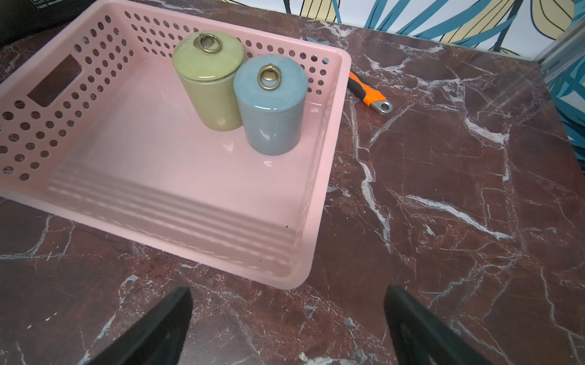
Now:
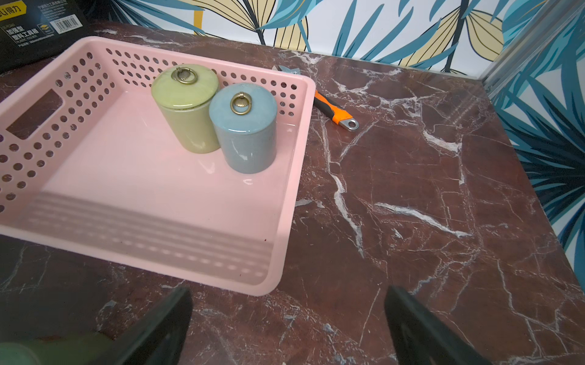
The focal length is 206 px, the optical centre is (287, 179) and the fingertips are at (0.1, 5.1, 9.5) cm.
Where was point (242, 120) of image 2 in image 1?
[269, 96]
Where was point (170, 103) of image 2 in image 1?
[192, 74]
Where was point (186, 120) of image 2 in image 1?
[208, 94]
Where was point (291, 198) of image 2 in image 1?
[322, 185]
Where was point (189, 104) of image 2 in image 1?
[212, 75]
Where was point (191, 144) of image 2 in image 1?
[211, 121]
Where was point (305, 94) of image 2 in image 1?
[338, 69]
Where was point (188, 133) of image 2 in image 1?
[209, 109]
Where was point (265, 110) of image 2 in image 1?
[295, 86]
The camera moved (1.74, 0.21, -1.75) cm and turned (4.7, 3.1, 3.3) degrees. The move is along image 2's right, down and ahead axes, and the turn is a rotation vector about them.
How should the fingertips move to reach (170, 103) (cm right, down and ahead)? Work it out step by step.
Same point in image 1: (192, 74)
Lens distortion: small
With the camera's turn undone = (192, 74) rotated by (-4.7, -3.1, -3.3) degrees = (177, 98)
Shift in x = 177 - 170 = 7 px, too small to triangulate
Depth ≈ 23.7 cm
Right of the camera ≈ -13.5 cm
Down from the camera ≈ -8.2 cm
Offset = (right, down, depth) - fingertips = (-13.5, -8.2, 23.7) - (0.1, 5.1, 9.5) = (-13.6, -13.3, 14.2) cm
Would closing now pinch that exact spot? no
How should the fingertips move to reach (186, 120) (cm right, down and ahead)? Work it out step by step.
Same point in image 1: (208, 94)
Lens distortion: small
With the camera's turn undone = (208, 94) rotated by (-4.7, -3.1, -3.3) degrees = (193, 116)
Shift in x = 193 - 186 = 7 px, too small to triangulate
Depth ≈ 25.5 cm
Right of the camera ≈ -12.5 cm
Down from the camera ≈ -6.8 cm
Offset = (right, down, depth) - fingertips = (-12.5, -6.8, 25.5) - (0.1, 5.1, 9.5) = (-12.6, -11.9, 16.0) cm
Would closing now pinch that exact spot? no
